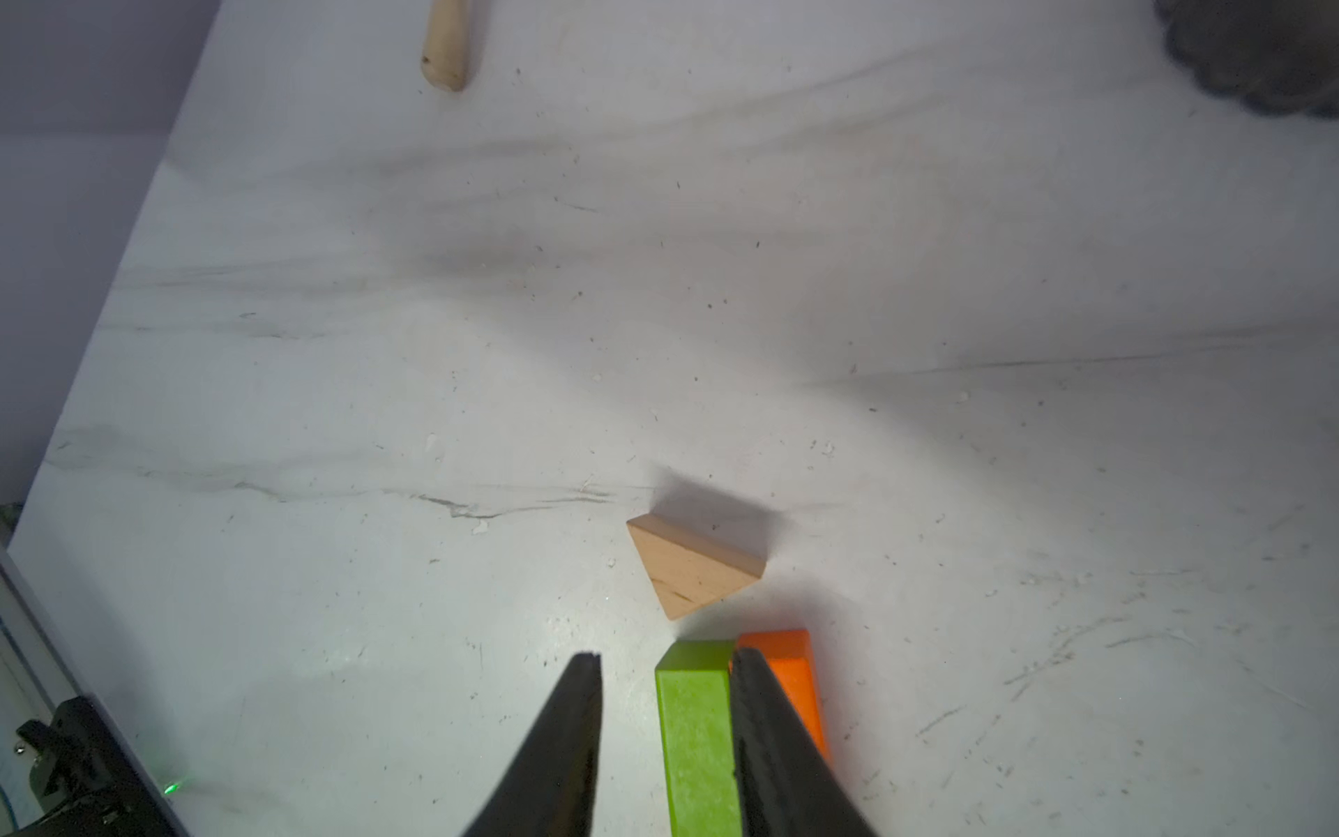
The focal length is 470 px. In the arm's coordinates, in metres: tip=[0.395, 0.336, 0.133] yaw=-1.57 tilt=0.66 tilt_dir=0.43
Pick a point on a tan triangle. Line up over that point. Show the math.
Tan triangle: at (699, 570)
Going straight down, the gripper lands at: (734, 582)
Gap right in the picture ≈ -0.014 m
Gap up in the picture ≈ 0.003 m
Picture right, in the arm's axes = (cos(yaw), sin(yaw)) = (cos(-1.57), sin(-1.57)) = (0.001, -1.000)
Picture up, in the arm's axes = (-sin(yaw), cos(yaw)) = (1.000, 0.001)
Move = gap right × picture right + gap up × picture up = -0.014 × (0.001, -1.000) + 0.003 × (1.000, 0.001) = (0.003, 0.014) m
New position = tip + move = (0.395, 0.336) + (0.003, 0.014) = (0.398, 0.350) m
Distance to move = √(0.003² + 0.014²) = 0.014 m
Lined up already (within 0.02 m)? 0.014 < 0.02, so yes
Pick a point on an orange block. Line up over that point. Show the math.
Orange block: at (788, 649)
Going straight down, the gripper lands at: (734, 582)
Gap right in the picture ≈ 0.019 m
Gap up in the picture ≈ -0.023 m
Picture right, in the arm's axes = (cos(yaw), sin(yaw)) = (cos(-1.57), sin(-1.57)) = (0.001, -1.000)
Picture up, in the arm's axes = (-sin(yaw), cos(yaw)) = (1.000, 0.001)
Move = gap right × picture right + gap up × picture up = 0.019 × (0.001, -1.000) + (-0.023) × (1.000, 0.001) = (-0.023, -0.019) m
New position = tip + move = (0.395, 0.336) + (-0.023, -0.019) = (0.372, 0.317) m
Distance to move = √((-0.023)² + (-0.019)²) = 0.030 m
Lined up already (within 0.02 m)? 0.030 ≥ 0.02, so no
